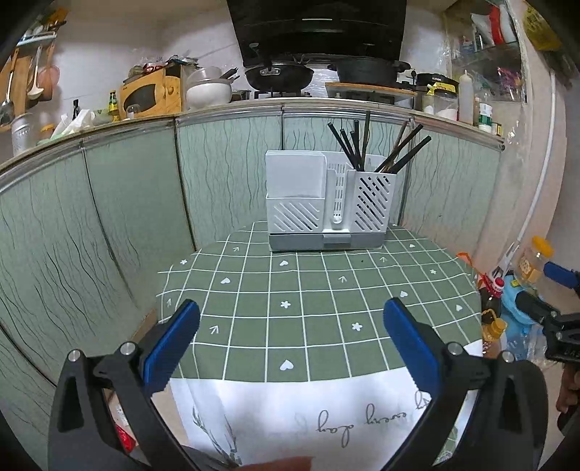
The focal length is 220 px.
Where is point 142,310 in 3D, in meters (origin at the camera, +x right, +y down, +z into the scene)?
(-0.554, 0.263, 0.674)

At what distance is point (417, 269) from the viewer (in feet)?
1.240

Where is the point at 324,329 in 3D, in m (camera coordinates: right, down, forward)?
(0.045, 0.118, 0.277)

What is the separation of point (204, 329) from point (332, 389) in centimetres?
18.2

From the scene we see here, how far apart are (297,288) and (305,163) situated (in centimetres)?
21.2

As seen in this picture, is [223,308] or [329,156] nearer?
[223,308]

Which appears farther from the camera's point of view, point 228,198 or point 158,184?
point 228,198

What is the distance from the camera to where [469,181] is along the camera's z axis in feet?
2.055

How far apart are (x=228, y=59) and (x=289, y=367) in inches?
61.14

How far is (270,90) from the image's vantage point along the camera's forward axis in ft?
2.753

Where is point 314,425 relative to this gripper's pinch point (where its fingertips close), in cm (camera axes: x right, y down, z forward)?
(2.4, 14.9, 3.3)

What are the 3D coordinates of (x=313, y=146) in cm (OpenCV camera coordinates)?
(7.8, -32.1, 71.3)

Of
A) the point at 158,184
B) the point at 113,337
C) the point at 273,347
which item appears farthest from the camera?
the point at 158,184

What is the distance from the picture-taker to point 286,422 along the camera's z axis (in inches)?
6.57

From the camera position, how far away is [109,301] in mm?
511

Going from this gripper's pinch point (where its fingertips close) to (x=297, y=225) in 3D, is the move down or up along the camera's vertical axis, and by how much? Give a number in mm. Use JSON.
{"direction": "up", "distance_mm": 62}

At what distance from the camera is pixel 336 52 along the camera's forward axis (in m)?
0.878

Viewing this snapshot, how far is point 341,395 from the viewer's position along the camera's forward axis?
0.194m

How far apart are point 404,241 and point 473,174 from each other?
52.3cm

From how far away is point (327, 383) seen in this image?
20.9cm

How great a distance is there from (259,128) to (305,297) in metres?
0.625

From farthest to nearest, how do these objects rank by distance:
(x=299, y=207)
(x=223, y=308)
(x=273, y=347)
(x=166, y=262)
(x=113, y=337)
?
(x=166, y=262) > (x=113, y=337) > (x=299, y=207) > (x=223, y=308) > (x=273, y=347)

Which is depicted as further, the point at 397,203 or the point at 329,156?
the point at 397,203

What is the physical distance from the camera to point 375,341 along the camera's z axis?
0.255m

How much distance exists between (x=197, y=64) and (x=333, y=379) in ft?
4.766

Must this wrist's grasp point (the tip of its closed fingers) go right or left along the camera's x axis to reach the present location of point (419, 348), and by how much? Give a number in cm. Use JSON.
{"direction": "right", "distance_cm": 5.1}

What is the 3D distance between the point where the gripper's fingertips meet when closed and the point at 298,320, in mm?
178
